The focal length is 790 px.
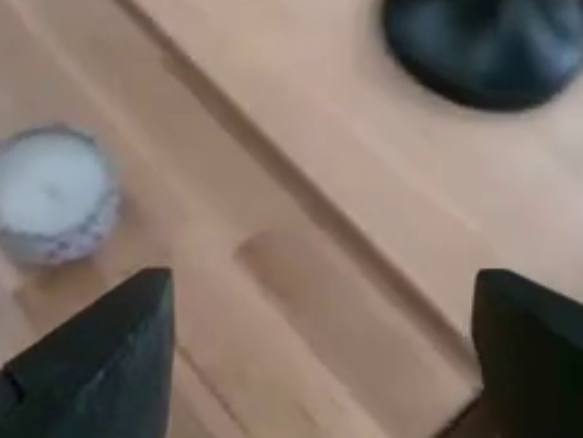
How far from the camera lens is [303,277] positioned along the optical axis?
37.5 centimetres

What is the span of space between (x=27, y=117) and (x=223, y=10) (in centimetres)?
18.6

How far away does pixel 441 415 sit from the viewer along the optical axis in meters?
0.35

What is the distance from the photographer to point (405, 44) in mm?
247

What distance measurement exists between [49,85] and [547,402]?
0.37 metres

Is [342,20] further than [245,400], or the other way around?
[245,400]

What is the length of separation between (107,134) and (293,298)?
0.423 feet

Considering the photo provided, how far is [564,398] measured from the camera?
0.275 feet

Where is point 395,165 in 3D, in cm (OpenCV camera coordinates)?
(3.0, -1.6, 23.2)

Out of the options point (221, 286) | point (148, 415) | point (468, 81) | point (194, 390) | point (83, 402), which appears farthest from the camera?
point (221, 286)

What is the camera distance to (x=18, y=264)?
361 millimetres

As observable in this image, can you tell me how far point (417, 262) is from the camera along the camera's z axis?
21.8cm

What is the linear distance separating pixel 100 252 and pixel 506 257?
0.21 metres

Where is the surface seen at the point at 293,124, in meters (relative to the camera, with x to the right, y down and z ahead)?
(0.001, -0.029, 0.235)

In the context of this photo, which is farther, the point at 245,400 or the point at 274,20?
the point at 245,400

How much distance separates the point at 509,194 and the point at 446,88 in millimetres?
39

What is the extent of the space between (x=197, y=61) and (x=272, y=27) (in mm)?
28

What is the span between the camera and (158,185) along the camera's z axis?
0.39 m

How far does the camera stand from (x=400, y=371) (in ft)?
1.18

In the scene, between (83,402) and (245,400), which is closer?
(83,402)

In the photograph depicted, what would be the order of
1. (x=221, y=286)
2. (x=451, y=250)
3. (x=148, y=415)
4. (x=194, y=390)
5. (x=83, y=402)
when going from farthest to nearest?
1. (x=221, y=286)
2. (x=194, y=390)
3. (x=451, y=250)
4. (x=148, y=415)
5. (x=83, y=402)

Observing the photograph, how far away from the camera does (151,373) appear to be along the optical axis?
0.09m

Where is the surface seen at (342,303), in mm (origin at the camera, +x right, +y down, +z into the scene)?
(23, 39, 370)
